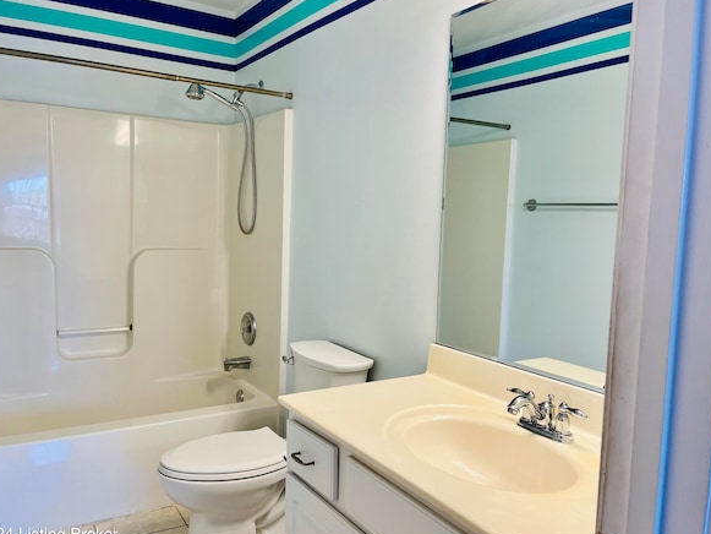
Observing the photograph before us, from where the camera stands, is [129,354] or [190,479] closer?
[190,479]

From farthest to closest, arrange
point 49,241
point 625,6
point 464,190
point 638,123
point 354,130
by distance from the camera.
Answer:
point 49,241, point 354,130, point 464,190, point 625,6, point 638,123

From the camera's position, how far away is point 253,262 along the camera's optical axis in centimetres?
292

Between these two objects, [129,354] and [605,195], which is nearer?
[605,195]

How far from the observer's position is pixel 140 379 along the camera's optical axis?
3.02 meters

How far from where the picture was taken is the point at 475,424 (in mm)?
1398

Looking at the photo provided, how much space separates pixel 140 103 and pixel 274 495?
2.19 meters

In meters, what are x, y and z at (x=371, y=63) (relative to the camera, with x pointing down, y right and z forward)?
(-0.76, 0.06, 2.03)

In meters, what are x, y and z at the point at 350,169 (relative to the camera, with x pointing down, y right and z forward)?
(-0.39, -0.02, 2.16)

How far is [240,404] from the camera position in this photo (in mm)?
2628

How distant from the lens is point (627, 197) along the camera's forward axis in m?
0.51

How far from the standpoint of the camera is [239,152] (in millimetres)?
3083

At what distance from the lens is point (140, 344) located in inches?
119

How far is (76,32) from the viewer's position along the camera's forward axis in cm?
282

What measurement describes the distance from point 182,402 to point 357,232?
1.64 m

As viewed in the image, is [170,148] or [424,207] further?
[170,148]

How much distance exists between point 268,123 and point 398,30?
101 centimetres

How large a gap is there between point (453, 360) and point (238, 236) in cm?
180

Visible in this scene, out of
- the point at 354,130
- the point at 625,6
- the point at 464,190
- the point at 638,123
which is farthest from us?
the point at 354,130

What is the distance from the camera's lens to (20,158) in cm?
268

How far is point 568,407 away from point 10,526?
2156 mm

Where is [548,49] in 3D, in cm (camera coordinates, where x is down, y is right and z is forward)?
(-59, 52, 148)

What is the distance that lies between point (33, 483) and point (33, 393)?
73 centimetres
